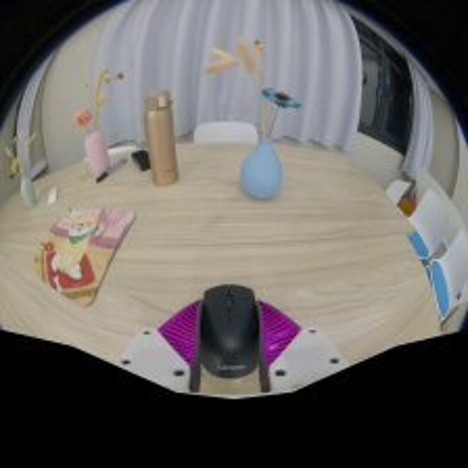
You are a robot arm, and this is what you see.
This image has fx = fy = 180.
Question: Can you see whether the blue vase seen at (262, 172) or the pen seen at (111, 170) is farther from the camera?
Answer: pen

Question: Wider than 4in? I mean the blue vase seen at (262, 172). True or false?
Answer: false

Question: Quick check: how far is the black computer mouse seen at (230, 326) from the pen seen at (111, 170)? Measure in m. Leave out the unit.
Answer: 0.561

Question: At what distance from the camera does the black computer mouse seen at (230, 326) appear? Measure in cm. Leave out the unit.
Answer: 10.9

